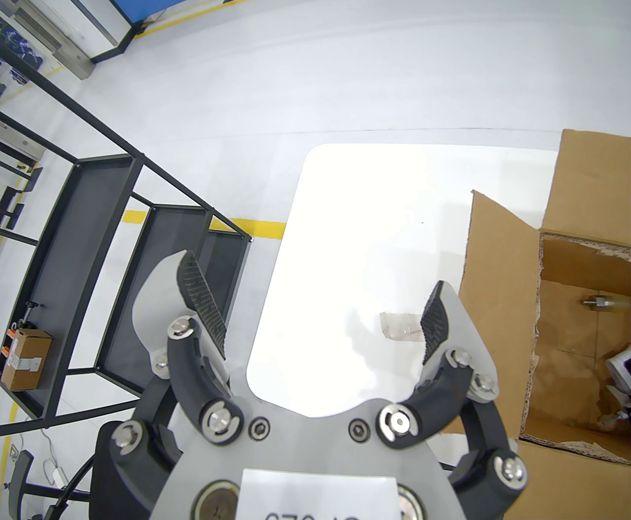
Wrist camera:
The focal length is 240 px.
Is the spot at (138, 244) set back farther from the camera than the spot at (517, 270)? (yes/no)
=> yes
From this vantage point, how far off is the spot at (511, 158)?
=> 44.9 centimeters
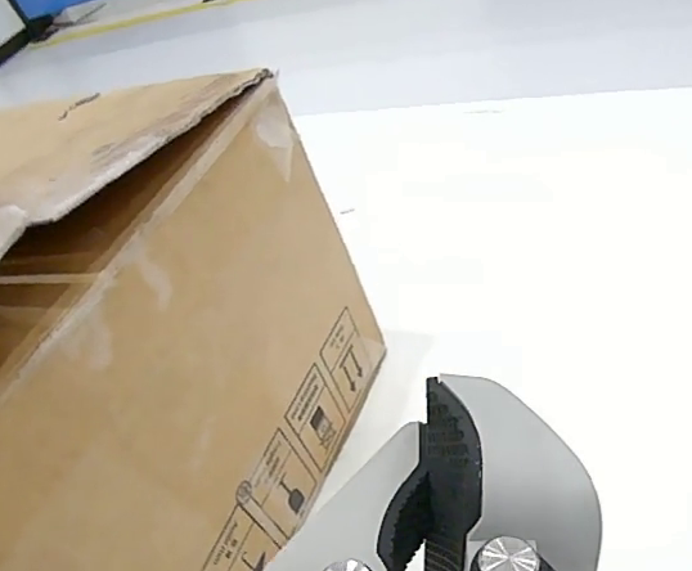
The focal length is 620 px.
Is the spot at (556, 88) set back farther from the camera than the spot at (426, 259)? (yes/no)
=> yes
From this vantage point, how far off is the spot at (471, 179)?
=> 46.9 centimeters
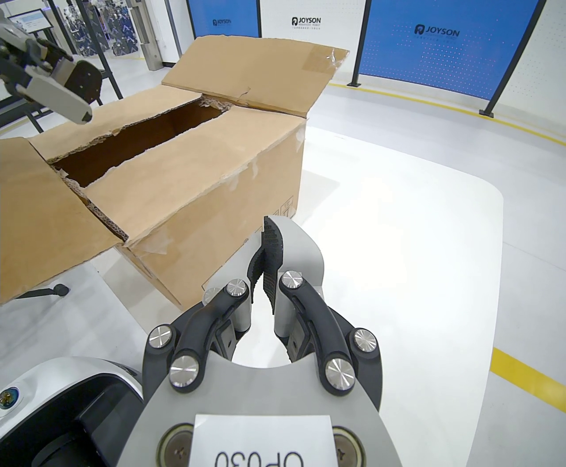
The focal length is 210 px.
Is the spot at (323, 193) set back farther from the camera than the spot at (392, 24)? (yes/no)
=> no
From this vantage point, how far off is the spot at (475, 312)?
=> 24.4 centimeters
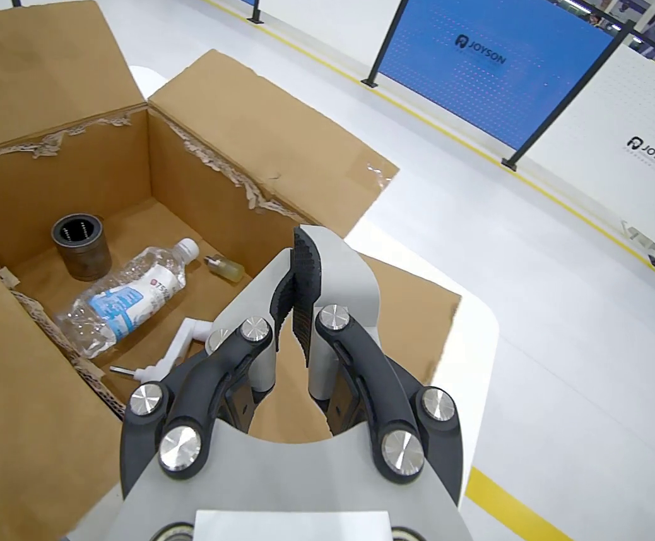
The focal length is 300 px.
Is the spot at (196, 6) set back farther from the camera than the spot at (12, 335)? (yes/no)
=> yes
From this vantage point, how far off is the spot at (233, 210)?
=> 37.7 centimeters
